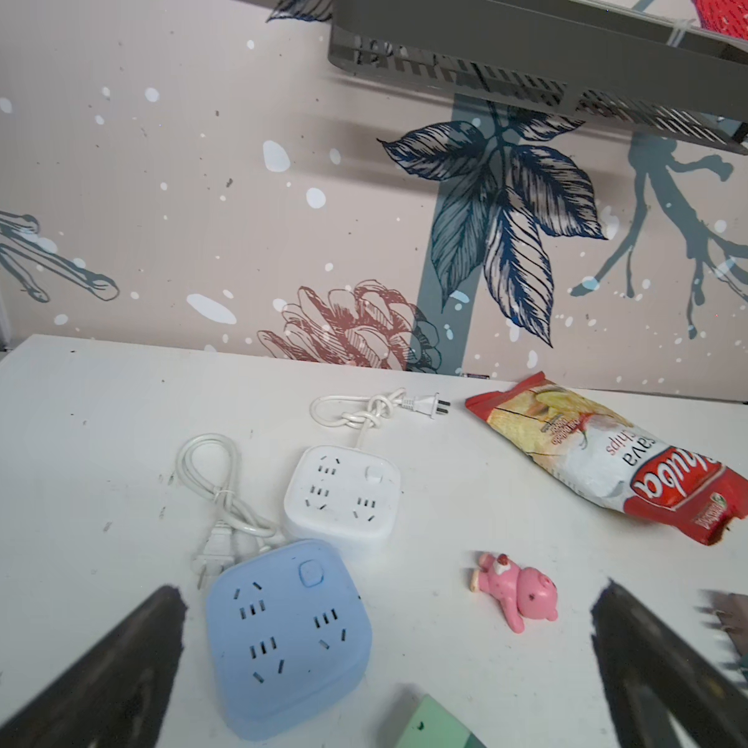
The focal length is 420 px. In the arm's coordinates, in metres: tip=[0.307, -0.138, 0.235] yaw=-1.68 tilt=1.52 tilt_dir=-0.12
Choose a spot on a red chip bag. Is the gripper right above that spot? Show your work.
Red chip bag: pixel (628, 471)
Spot straight below the gripper: below the image
Offset right in the image: about 0.294 m
Offset up in the image: about 0.270 m
Image right, in the arm's axes = (cos(yaw), sin(yaw)) = (cos(-1.68), sin(-1.68)) = (-0.109, -0.994)
Image up, in the arm's axes = (-sin(yaw), cos(yaw)) = (0.994, -0.109)
Move = offset right * image right + offset up * image up = 0.294 * (-0.109, -0.994) + 0.270 * (0.994, -0.109) = (0.236, -0.322) m
New position = tip + move = (0.307, -0.138) + (0.236, -0.322) = (0.543, -0.460) m
Distance to move = sqrt(0.236^2 + (-0.322)^2) = 0.399 m
Lined up (within 0.02 m)? 0.399 >= 0.02, so no
